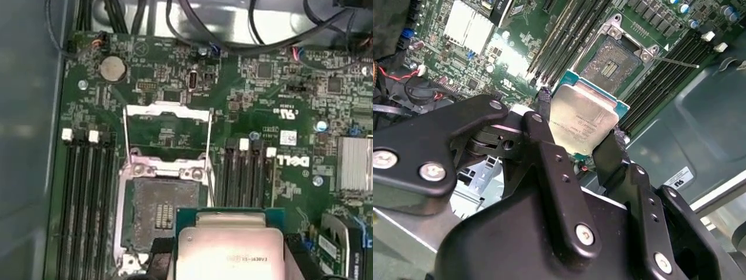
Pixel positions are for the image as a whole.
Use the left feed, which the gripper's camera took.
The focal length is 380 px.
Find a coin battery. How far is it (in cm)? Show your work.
Pixel: (109, 67)
Endpoints: (98, 69), (126, 69)
Apparent size = 126 - 98 = 28 px
Physical size ~ 2.2 cm
Distance = focal length * physical size / apparent size = 380 * 2.2 / 28 = 29.9 cm
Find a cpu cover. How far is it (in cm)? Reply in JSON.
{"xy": [153, 110], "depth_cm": 30.4}
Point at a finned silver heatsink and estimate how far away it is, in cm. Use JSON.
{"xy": [367, 164], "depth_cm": 29.8}
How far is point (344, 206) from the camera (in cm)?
30.3
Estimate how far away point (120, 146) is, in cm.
30.3
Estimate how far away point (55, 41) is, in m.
0.276
